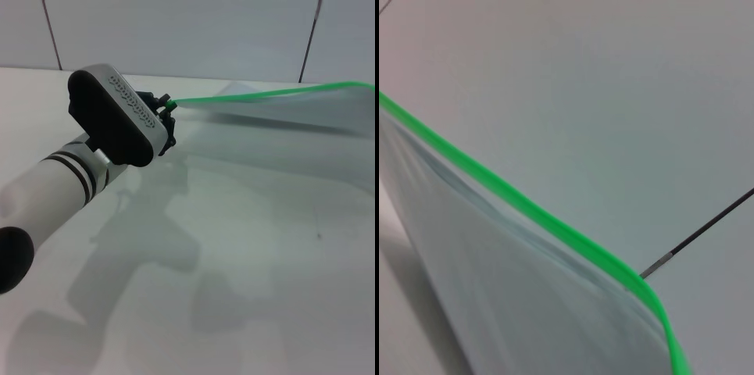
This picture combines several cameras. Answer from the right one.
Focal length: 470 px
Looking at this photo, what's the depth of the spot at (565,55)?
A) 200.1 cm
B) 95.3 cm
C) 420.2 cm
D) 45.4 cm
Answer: D) 45.4 cm
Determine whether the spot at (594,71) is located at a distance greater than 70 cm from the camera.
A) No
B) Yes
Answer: A) No
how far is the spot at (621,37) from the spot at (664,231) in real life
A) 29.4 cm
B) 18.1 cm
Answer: B) 18.1 cm
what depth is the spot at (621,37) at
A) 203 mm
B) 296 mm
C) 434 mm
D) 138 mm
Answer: C) 434 mm
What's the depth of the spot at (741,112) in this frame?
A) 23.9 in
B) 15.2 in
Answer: B) 15.2 in
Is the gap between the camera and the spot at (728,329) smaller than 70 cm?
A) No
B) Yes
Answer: B) Yes
